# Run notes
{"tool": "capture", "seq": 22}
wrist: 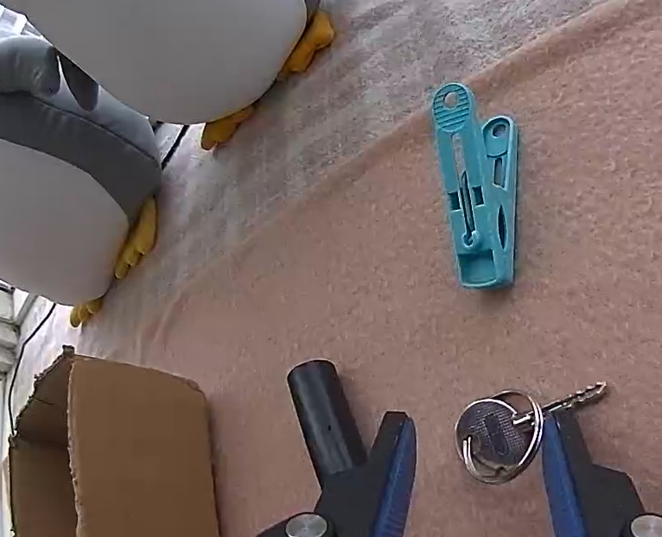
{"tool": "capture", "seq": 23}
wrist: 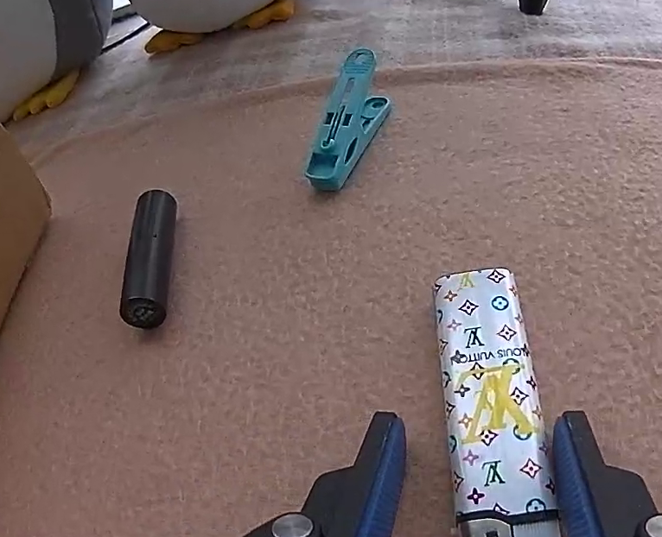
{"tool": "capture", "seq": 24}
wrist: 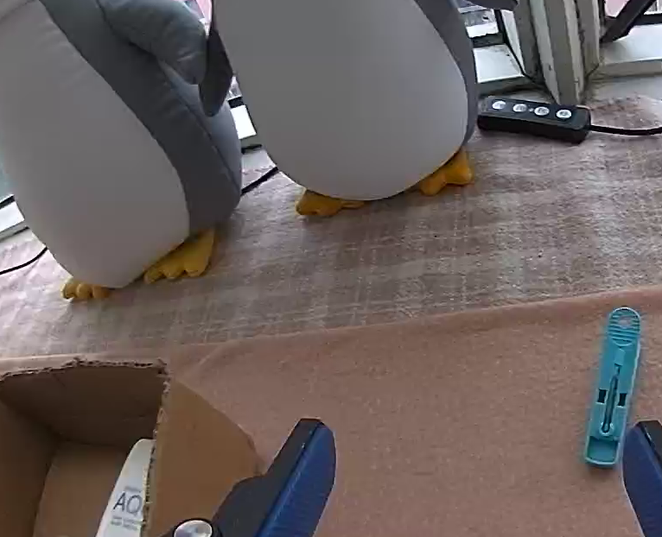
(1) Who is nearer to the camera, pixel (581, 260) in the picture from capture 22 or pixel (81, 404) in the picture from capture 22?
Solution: pixel (581, 260) in the picture from capture 22
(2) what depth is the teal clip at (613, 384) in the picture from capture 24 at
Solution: 0.160 metres
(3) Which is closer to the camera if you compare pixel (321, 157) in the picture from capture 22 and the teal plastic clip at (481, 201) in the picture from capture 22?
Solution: the teal plastic clip at (481, 201) in the picture from capture 22
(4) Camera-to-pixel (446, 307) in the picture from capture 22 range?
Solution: 0.152 metres
